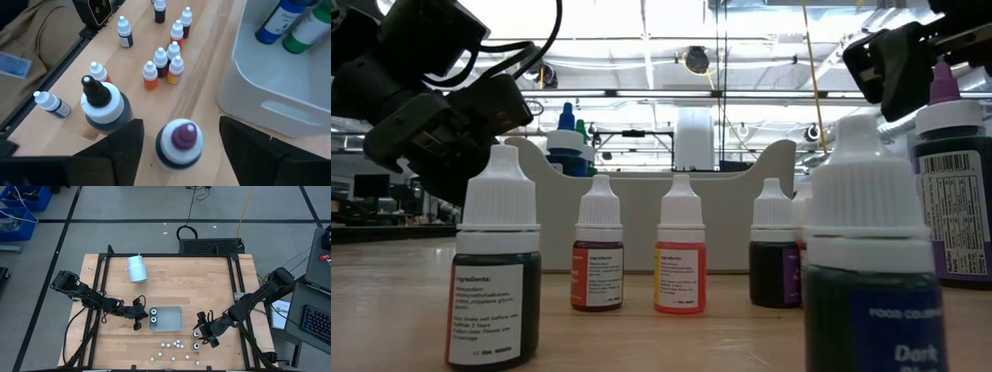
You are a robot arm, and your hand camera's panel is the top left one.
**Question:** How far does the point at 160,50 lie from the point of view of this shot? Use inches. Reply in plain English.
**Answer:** The point at 160,50 lies at roughly 7.8 inches from the camera.

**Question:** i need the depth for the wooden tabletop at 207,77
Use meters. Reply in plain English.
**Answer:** Seen from the camera, the wooden tabletop at 207,77 lies at a depth of 0.239 meters.

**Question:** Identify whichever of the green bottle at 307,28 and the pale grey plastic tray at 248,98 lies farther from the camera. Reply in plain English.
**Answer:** Checking the green bottle at 307,28 against the pale grey plastic tray at 248,98, the farther from the camera turns out to be the green bottle.

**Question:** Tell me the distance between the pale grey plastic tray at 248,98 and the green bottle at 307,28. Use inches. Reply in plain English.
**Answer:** Taking depth into account, the pale grey plastic tray at 248,98 and the green bottle at 307,28 are 6.2 inches apart.

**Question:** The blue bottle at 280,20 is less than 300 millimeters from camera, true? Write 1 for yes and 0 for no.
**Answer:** 1

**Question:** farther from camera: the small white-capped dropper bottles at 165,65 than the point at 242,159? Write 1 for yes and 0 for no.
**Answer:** 1

